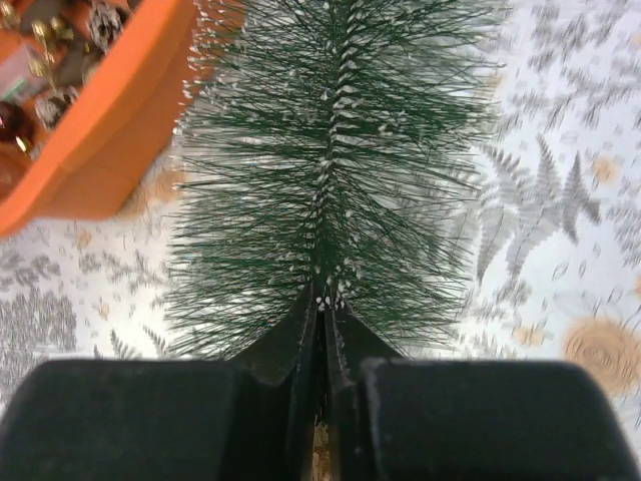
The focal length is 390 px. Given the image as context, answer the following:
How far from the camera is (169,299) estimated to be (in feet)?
1.010

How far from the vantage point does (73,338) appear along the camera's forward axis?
320 millimetres

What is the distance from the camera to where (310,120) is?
0.142m

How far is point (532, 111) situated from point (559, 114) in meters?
0.018

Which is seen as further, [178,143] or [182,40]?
[178,143]

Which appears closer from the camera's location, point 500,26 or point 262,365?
point 262,365

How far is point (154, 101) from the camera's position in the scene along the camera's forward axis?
0.903 feet

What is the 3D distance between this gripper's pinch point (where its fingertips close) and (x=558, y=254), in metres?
0.190

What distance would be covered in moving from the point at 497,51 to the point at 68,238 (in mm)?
379

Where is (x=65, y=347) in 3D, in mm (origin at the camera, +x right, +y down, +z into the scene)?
(-214, 84, 320)

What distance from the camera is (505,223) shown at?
26.6 cm

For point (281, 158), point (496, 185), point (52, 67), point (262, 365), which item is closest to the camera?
point (262, 365)

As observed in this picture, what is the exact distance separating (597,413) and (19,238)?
43.4cm

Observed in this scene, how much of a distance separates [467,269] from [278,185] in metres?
0.173

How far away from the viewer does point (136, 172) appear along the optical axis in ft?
1.016

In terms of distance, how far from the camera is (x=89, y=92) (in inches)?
8.62

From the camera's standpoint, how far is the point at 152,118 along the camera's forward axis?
28.5 cm

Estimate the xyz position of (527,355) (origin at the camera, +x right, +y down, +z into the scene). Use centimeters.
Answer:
(13.0, 7.1, 25.0)

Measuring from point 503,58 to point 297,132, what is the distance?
0.732 feet

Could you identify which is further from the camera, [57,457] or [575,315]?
[575,315]

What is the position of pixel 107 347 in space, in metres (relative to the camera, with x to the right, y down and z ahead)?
(-0.174, 0.082, 0.312)

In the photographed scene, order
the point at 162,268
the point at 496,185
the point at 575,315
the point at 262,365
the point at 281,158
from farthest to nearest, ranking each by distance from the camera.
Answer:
the point at 162,268 → the point at 496,185 → the point at 575,315 → the point at 281,158 → the point at 262,365

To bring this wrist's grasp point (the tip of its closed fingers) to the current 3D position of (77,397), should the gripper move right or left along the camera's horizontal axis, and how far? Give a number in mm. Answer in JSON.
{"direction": "left", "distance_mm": 19}

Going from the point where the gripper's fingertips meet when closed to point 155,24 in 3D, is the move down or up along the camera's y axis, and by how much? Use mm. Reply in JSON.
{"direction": "up", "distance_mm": 143}

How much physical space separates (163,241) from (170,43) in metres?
0.151

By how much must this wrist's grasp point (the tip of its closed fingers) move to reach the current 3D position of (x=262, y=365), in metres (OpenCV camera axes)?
(-0.010, 0.004, -0.073)

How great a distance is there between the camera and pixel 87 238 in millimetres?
333
